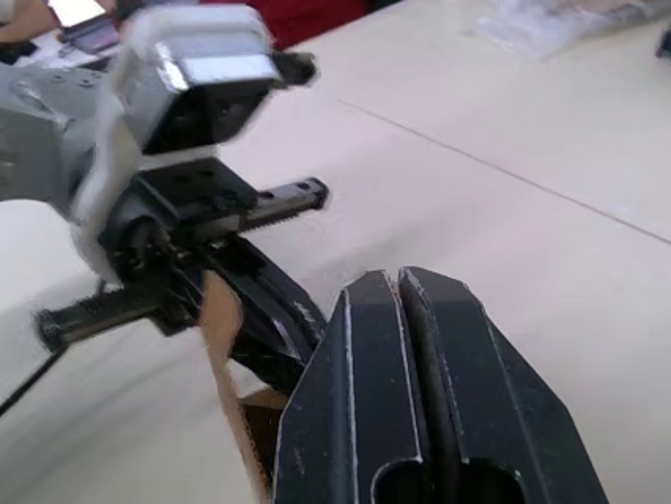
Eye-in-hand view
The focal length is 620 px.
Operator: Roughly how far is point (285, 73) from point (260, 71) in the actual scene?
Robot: 18 mm
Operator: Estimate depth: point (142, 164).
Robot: 218 mm
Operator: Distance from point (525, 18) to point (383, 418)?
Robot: 592 mm
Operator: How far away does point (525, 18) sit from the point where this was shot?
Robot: 577 mm
